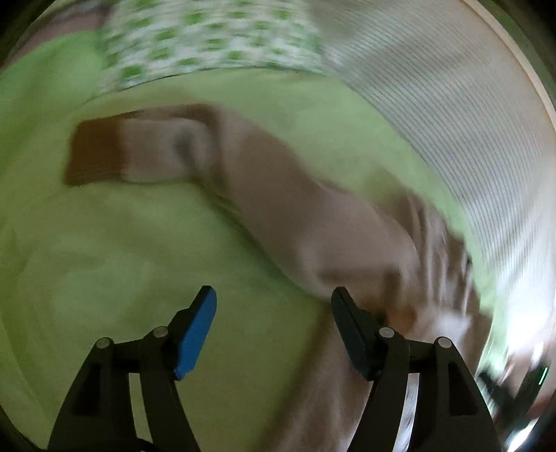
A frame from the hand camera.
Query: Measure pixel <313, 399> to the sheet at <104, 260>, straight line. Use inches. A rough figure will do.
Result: 8 inches.
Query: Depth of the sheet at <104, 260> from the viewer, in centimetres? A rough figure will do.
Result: 12 centimetres.
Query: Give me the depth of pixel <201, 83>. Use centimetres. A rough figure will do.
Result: 22 centimetres.
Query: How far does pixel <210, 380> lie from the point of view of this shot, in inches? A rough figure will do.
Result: 5 inches.
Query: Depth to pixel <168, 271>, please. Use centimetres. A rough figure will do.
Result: 14 centimetres.
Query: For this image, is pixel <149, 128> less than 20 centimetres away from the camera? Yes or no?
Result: Yes.
